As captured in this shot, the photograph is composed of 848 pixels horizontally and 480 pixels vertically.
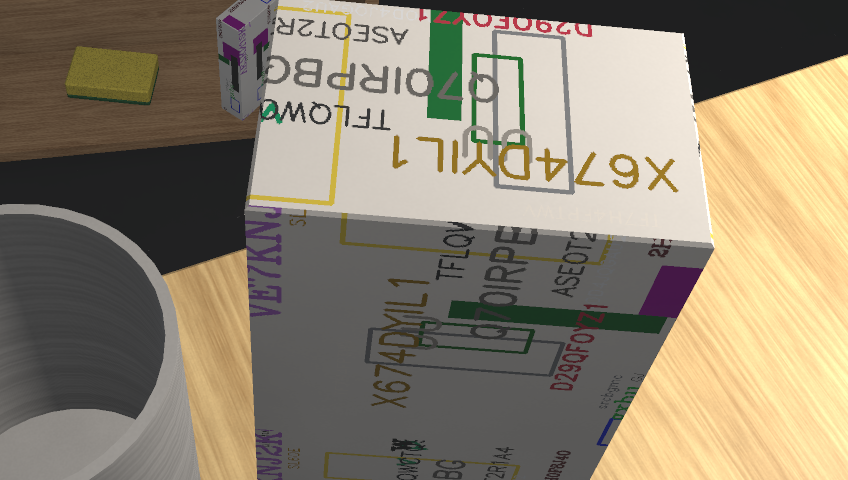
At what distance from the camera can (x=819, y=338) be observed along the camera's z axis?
416mm

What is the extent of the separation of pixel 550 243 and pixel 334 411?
0.303 ft

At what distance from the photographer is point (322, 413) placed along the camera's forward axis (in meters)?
0.30

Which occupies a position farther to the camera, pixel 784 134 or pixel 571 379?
pixel 784 134

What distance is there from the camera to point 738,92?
0.48m

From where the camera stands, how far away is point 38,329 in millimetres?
325

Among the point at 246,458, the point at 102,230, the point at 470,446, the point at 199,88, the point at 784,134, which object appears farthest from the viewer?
the point at 199,88

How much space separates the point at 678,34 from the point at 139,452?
156 millimetres

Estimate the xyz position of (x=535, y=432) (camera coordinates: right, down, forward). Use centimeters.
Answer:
(3.0, 5.1, 30.5)

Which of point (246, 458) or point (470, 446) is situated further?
point (246, 458)

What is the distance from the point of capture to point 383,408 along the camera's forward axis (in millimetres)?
296

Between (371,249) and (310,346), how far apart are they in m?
0.04

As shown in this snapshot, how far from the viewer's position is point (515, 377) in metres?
0.28

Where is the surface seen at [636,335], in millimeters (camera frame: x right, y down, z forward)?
(49, 22, 263)

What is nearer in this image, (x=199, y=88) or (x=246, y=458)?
(x=246, y=458)

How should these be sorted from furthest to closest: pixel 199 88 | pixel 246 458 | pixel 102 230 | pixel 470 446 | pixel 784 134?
pixel 199 88 → pixel 784 134 → pixel 246 458 → pixel 470 446 → pixel 102 230

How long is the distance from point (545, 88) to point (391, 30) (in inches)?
1.47

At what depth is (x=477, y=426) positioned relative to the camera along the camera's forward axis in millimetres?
303

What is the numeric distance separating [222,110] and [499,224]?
1418 millimetres

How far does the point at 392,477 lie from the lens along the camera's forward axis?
33.2 centimetres

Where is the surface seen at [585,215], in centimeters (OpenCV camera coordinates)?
(3.3, -0.5, 23.4)

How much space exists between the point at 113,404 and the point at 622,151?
0.20 metres

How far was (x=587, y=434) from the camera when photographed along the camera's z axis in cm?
30.5
